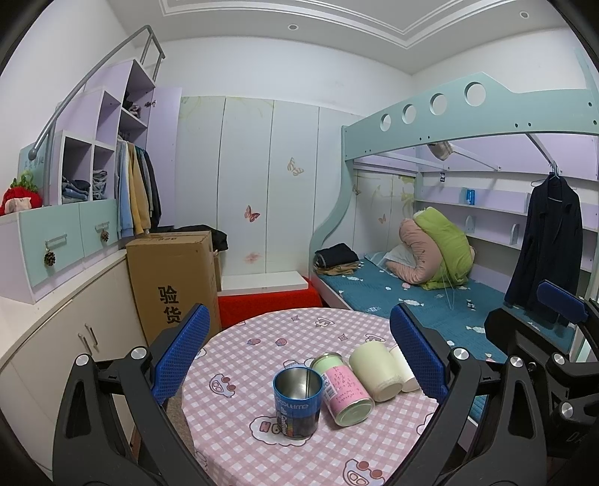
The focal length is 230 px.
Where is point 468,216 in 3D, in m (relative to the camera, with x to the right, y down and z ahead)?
(1.372, -0.194, 1.493)

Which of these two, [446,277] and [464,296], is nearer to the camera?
[464,296]

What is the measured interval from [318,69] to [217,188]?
1417 millimetres

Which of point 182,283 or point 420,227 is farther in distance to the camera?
point 420,227

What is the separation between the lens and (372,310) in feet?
3.91

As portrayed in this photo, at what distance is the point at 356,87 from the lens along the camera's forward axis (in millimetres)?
1819

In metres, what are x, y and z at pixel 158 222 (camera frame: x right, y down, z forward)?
(-1.015, -0.127, 1.436)

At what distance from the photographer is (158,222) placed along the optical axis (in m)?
1.43

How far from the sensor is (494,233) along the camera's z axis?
129.8cm

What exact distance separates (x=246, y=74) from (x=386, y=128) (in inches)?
48.29

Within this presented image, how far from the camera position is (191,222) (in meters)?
1.63

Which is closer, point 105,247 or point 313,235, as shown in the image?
point 105,247

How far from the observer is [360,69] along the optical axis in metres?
1.79

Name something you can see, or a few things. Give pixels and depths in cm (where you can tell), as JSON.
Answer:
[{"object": "cream cup", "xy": [374, 372], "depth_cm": 32.5}, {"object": "bunk bed", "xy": [430, 299], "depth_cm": 127.9}, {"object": "pink-and-green cup", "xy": [343, 389], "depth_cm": 28.9}, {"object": "white paper cup", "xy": [406, 374]}, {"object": "red-covered low stand", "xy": [270, 301], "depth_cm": 151.8}, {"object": "pink checked cloth", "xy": [239, 411], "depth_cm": 29.5}]

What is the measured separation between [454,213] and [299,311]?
1.77m

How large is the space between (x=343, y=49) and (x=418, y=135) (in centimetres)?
153.2

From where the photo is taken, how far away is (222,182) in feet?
5.40

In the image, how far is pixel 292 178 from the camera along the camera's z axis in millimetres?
1800
